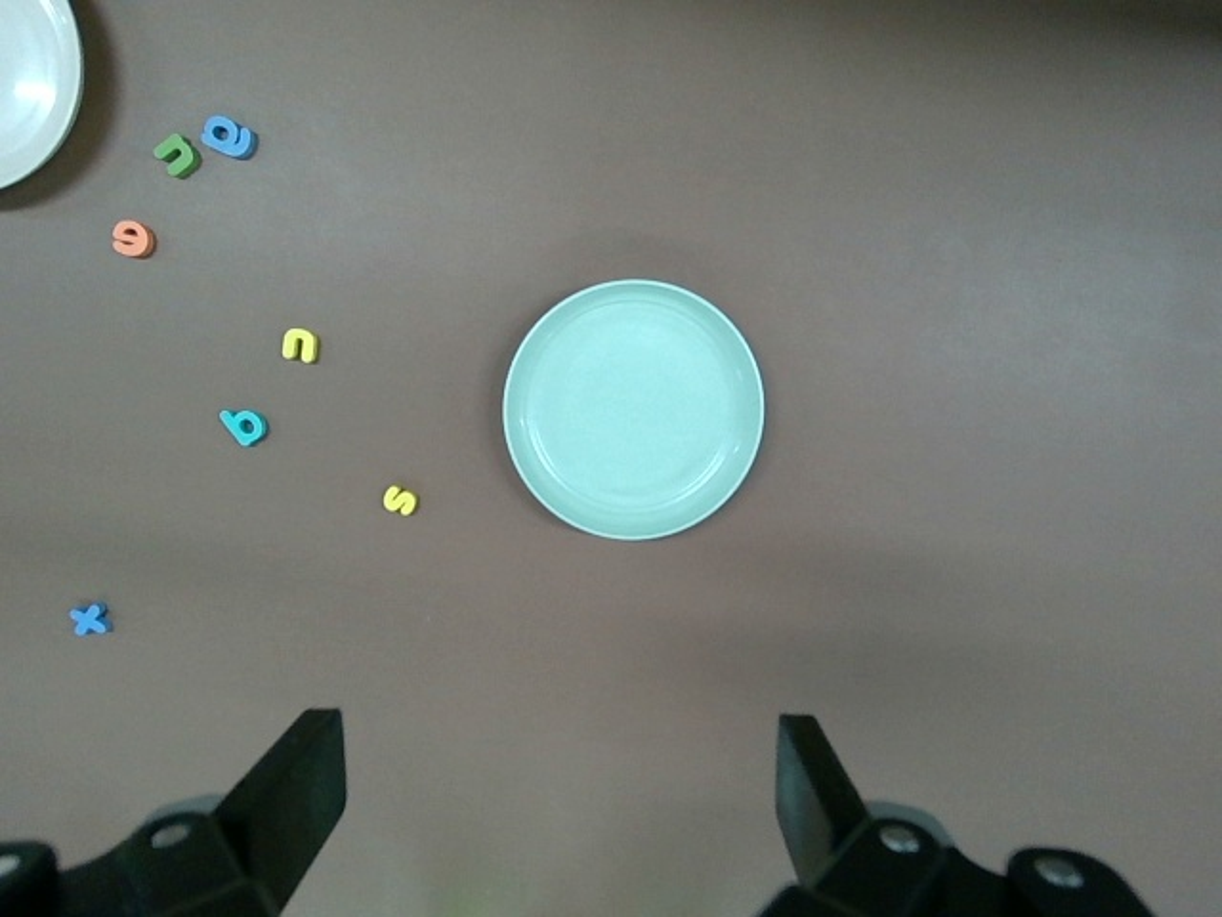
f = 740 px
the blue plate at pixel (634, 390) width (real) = 19.7 cm
